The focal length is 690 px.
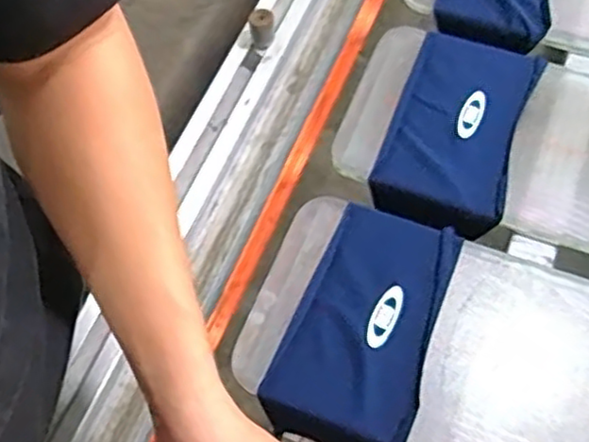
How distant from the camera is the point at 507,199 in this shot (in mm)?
646

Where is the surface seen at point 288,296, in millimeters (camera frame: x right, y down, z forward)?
(-6, 66, 600)

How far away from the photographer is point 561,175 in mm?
660

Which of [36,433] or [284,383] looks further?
[284,383]

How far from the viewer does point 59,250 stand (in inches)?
17.37

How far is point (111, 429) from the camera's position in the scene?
537mm

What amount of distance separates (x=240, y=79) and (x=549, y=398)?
427 millimetres

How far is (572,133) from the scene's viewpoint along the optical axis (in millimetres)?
685

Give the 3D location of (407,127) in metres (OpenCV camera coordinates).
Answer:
(0.109, -0.090, 0.684)

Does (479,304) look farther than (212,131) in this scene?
No

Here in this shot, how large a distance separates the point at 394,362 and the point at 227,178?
235 millimetres

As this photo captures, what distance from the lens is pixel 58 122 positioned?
373 mm

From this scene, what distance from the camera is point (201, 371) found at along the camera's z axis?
1.321 ft

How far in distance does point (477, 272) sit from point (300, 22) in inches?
12.65

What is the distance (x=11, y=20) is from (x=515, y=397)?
1.473ft

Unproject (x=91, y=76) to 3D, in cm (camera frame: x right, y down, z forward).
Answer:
(-10.9, -7.6, 36.7)

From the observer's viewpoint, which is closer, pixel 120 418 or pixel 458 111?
pixel 120 418

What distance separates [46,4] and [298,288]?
0.342 m

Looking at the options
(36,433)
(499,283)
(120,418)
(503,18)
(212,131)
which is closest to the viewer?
(36,433)

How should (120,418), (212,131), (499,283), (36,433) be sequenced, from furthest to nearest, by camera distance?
(212,131) → (499,283) → (120,418) → (36,433)

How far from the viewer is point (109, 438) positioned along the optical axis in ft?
1.749

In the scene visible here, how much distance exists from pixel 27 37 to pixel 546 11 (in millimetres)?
592

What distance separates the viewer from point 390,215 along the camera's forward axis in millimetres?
638
